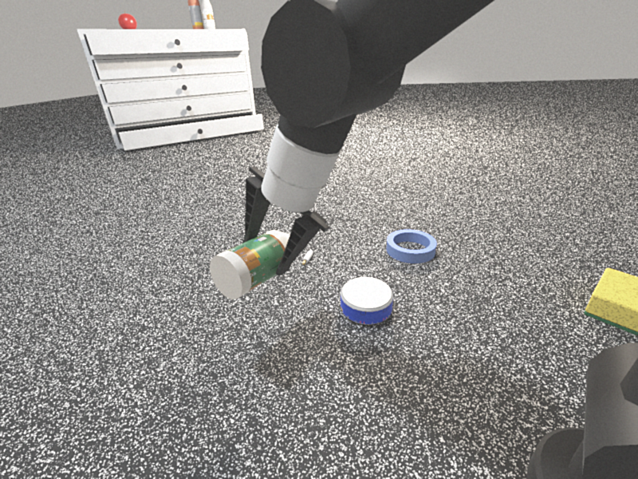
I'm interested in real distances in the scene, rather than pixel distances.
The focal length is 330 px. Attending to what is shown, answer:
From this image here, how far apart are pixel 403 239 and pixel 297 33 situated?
544 mm

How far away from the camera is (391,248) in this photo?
2.217ft

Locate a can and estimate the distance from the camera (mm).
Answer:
(366, 300), 511 mm

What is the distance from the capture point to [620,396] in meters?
0.237

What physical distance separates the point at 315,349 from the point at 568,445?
296 millimetres

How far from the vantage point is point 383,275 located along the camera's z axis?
2.051ft

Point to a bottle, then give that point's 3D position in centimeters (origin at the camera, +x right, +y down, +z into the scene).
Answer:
(248, 264), at (-8.4, 3.0, 38.9)

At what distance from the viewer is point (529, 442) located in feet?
1.155

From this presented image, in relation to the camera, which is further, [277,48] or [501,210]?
[501,210]

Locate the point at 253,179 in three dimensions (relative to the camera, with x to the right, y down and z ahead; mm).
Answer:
(-79, -73, 394)

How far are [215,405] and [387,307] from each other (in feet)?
0.897

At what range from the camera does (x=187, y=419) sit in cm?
38.9

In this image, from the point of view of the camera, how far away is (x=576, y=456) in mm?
285

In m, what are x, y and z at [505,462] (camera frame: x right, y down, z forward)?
(0.192, 0.229, 0.336)

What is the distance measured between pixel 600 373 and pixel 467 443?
0.513 ft

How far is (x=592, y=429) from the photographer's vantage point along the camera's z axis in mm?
238

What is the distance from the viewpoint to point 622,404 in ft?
0.758

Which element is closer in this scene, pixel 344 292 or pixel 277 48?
pixel 277 48

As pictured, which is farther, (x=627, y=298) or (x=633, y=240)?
(x=633, y=240)
